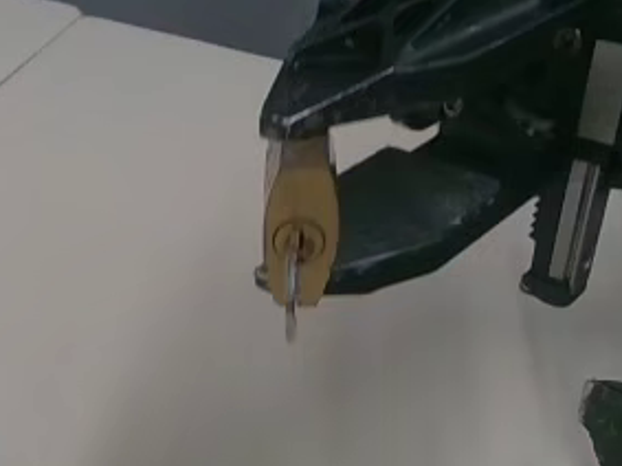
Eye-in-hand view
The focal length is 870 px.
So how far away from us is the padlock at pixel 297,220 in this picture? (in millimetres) 132 mm
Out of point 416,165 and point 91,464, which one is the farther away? Point 91,464
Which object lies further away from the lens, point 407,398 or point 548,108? Point 407,398
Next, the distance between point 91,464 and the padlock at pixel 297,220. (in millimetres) 165 mm
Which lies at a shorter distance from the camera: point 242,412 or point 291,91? Point 291,91
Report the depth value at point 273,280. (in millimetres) 137 mm
